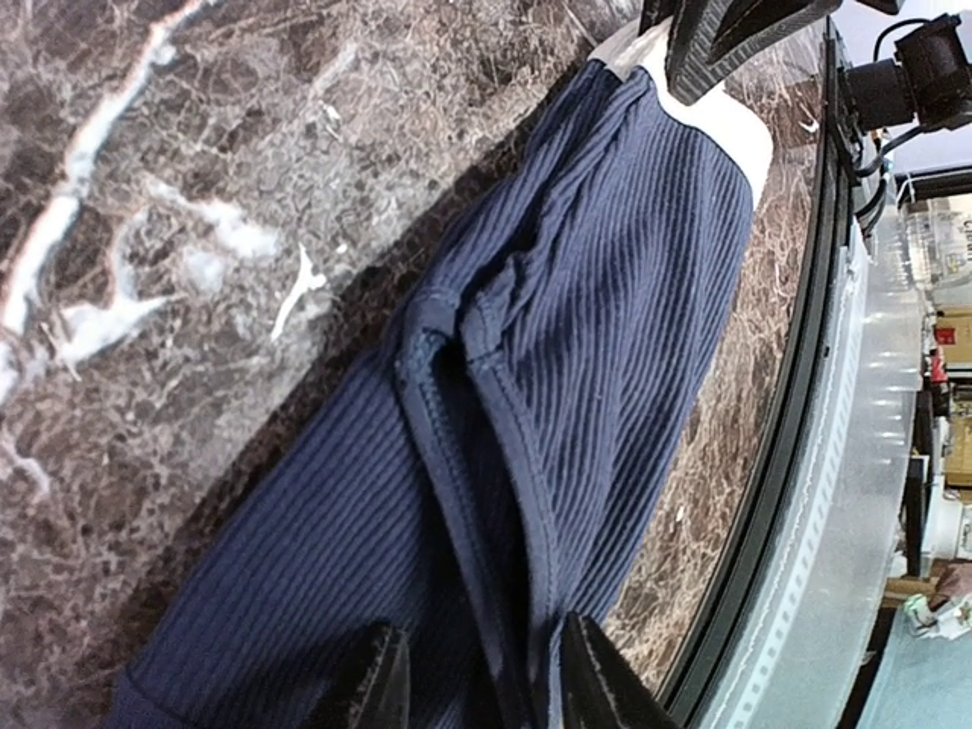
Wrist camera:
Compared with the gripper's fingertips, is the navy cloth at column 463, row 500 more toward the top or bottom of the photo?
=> The navy cloth at column 463, row 500 is nearer the top of the photo than the gripper's fingertips.
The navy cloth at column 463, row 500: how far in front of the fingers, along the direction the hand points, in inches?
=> That'd be 0.3 inches.
